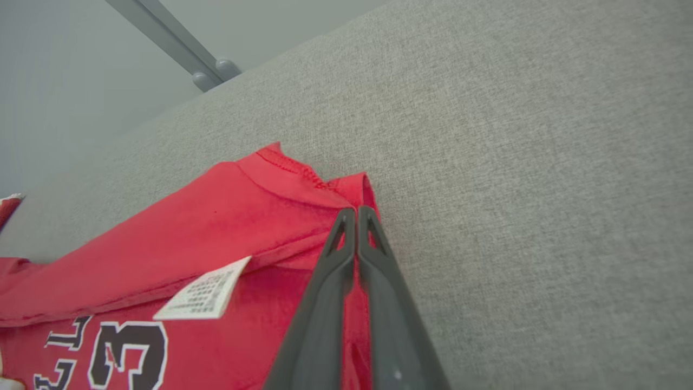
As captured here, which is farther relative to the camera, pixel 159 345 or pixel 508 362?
pixel 159 345

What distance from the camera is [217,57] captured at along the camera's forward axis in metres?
0.572

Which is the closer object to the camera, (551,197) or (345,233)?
(345,233)

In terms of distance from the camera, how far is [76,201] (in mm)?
283

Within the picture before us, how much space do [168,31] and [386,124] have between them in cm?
57.5

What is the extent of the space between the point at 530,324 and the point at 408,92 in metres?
0.142

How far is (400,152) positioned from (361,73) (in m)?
0.081

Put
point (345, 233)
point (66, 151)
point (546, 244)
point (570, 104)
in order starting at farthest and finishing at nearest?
point (66, 151), point (570, 104), point (546, 244), point (345, 233)

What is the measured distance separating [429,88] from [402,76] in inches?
0.92

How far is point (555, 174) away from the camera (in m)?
0.125

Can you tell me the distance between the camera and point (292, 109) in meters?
0.211

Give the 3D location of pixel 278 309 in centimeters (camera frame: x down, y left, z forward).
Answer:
(5.8, 3.4, 13.4)

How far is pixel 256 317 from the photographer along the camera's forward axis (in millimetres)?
137

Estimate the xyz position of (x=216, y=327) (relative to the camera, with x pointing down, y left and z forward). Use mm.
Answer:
(72, 70, 142)

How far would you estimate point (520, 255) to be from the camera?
11.6 cm

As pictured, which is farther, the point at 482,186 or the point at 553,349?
the point at 482,186

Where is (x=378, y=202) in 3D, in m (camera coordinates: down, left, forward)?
(0.005, -0.018, 0.149)

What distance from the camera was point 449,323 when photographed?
115 millimetres

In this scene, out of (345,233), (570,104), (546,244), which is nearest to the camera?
(345,233)

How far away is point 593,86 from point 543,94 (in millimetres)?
24

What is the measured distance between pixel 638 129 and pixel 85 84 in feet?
2.925

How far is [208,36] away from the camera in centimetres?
53.1

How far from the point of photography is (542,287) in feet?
0.357
